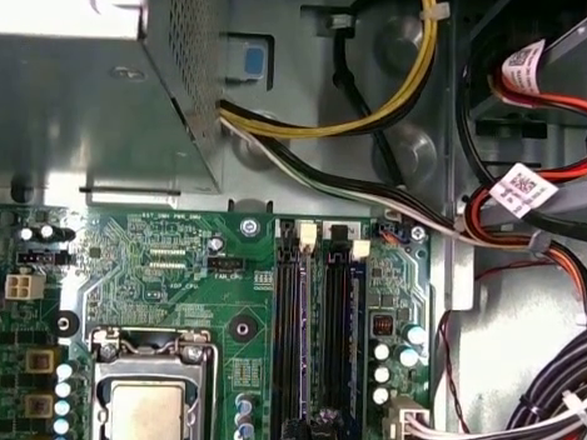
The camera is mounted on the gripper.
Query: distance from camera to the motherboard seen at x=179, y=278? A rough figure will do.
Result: ~8 inches
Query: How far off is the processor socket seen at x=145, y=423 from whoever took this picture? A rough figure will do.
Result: ~8 inches
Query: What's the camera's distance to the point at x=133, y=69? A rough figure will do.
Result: ~3 inches
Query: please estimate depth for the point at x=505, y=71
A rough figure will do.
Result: ~7 inches
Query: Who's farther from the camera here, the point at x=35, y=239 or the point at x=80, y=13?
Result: The point at x=35, y=239
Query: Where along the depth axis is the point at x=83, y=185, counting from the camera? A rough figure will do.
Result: ~8 inches
